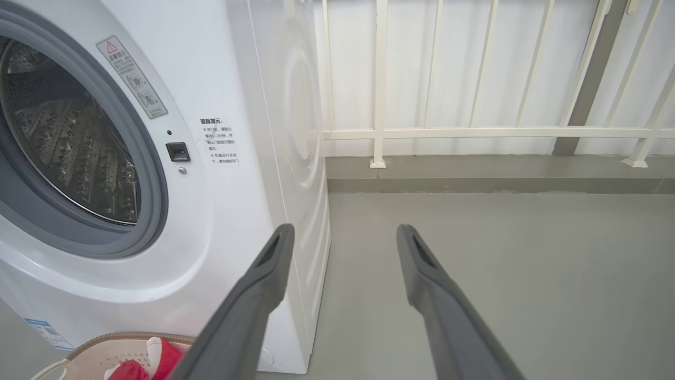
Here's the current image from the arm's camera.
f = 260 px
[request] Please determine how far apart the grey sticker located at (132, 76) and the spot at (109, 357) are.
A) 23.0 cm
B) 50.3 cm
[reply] B
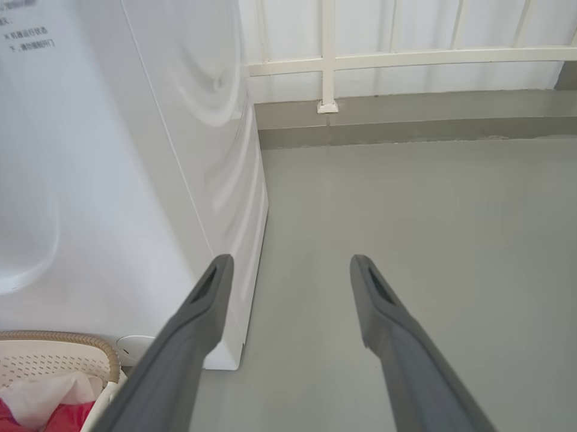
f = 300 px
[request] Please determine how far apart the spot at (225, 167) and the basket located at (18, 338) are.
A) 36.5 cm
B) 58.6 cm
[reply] A
